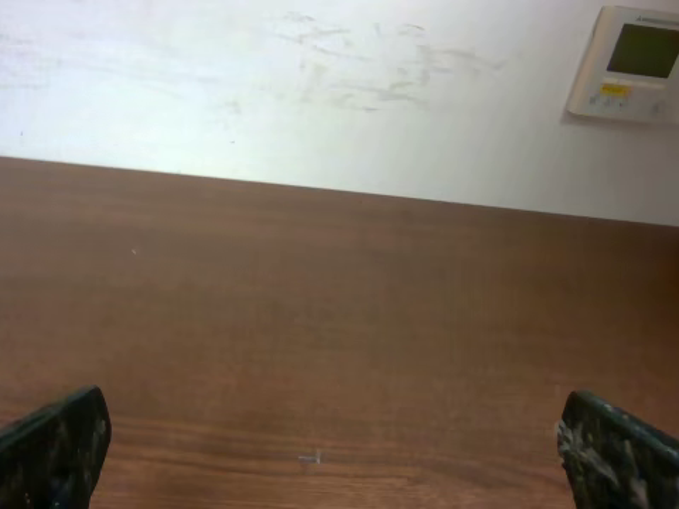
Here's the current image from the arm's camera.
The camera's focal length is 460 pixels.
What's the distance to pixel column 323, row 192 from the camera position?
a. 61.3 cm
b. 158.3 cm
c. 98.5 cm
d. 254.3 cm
a. 61.3 cm

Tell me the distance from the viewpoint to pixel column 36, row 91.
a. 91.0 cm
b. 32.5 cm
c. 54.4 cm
c. 54.4 cm

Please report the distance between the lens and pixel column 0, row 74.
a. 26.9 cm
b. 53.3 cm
b. 53.3 cm

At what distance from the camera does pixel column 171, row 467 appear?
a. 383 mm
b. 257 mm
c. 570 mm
b. 257 mm

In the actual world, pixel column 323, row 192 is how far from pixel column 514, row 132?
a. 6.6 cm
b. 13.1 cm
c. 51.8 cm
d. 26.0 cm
d. 26.0 cm

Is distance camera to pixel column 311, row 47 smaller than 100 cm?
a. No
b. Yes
b. Yes

